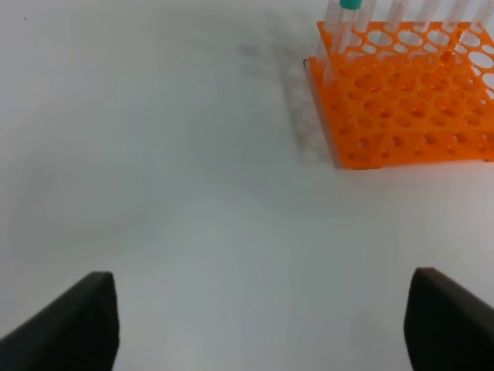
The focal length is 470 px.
Depth aside, aligning with the test tube near (342, 35) needs a move of 8 cm right and 3 cm up.
The forward distance from the fingertips along the approach axis to the test tube near (342, 35) is 36 cm.
